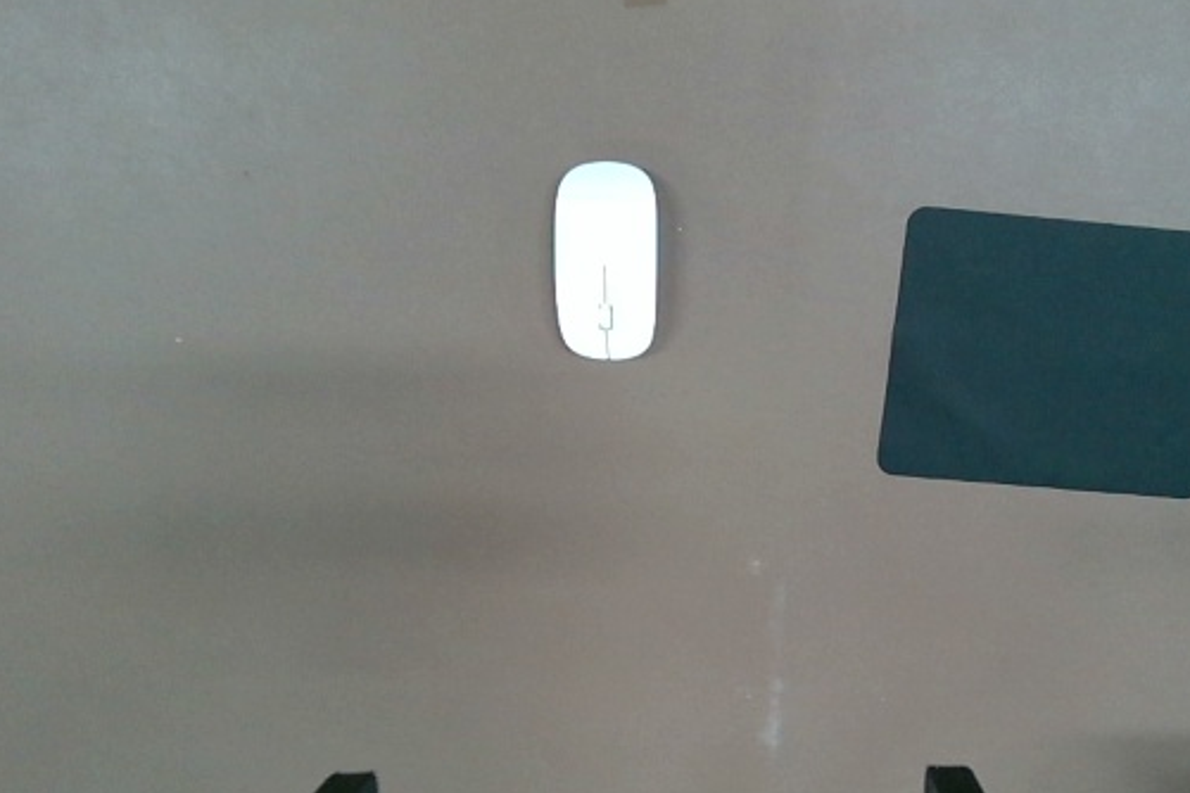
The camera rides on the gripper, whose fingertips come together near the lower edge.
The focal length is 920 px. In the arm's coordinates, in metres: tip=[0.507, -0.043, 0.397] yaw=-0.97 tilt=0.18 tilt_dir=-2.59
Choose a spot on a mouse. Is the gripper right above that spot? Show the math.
Mouse: at (606, 262)
Where the gripper would land: (703, 364)
Gap right in the picture ≈ -0.054 m
Gap up in the picture ≈ 0.063 m
Picture right, in the arm's axes = (cos(yaw), sin(yaw)) = (cos(-0.97), sin(-0.97)) = (0.565, -0.825)
Picture up, in the arm's axes = (-sin(yaw), cos(yaw)) = (0.825, 0.565)
Move = gap right * picture right + gap up * picture up = -0.054 * (0.565, -0.825) + 0.063 * (0.825, 0.565) = (0.021, 0.080) m
Target = tip + move = (0.507, -0.043) + (0.021, 0.080) = (0.528, 0.037) m
Distance to move = sqrt(0.021^2 + 0.080^2) = 0.083 m
Lined up (within 0.02 m)? 0.083 >= 0.02, so no
